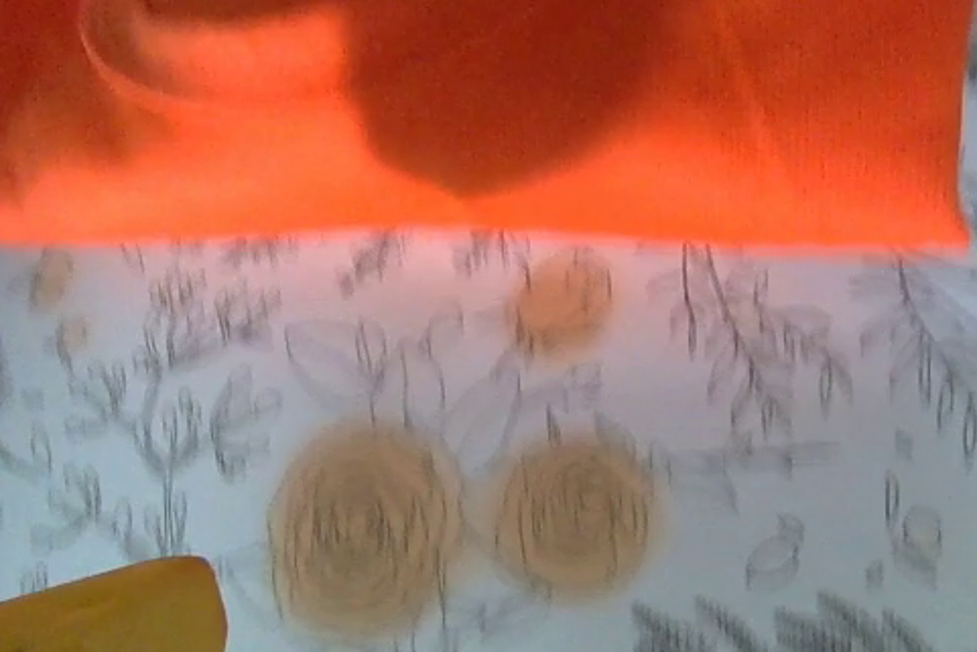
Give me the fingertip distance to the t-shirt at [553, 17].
8.0 centimeters

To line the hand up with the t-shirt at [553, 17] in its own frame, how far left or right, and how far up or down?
0.9 centimeters left and 5.9 centimeters up

